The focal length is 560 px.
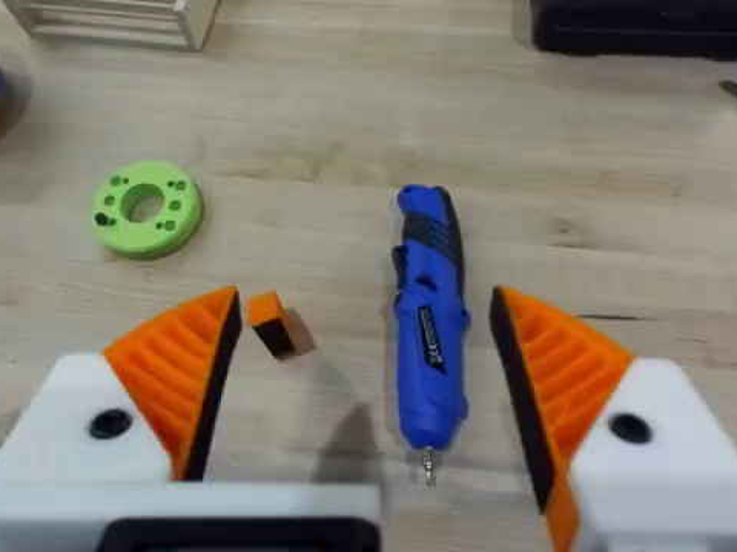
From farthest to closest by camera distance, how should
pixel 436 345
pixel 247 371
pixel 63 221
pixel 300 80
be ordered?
pixel 300 80
pixel 63 221
pixel 247 371
pixel 436 345

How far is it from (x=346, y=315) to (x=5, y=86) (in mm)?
396

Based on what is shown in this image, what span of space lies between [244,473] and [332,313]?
0.134 meters

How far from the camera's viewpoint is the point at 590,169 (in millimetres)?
492

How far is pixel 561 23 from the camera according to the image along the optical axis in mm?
510

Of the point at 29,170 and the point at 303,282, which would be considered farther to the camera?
the point at 29,170

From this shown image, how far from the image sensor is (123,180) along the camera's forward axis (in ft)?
1.557

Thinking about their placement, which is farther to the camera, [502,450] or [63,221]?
[63,221]

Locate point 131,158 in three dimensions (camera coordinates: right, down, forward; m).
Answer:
(-0.217, -0.107, 0.506)

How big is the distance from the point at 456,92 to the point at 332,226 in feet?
0.589

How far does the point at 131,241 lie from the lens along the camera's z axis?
451 millimetres

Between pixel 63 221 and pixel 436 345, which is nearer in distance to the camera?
pixel 436 345

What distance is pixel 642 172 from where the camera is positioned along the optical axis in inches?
19.26

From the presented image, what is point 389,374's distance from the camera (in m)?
0.428

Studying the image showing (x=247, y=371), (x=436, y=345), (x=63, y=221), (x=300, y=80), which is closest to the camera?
(x=436, y=345)

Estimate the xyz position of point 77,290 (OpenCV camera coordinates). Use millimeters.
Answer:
(-240, 12, 458)

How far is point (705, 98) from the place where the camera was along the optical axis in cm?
51.7

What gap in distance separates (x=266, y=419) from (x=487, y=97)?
1.143 ft

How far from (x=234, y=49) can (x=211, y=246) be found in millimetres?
217

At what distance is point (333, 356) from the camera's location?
43.4cm

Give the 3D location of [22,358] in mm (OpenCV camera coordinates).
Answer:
(-273, 65, 437)

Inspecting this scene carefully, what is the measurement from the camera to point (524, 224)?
47.3 centimetres

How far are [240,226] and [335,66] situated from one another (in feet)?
0.623
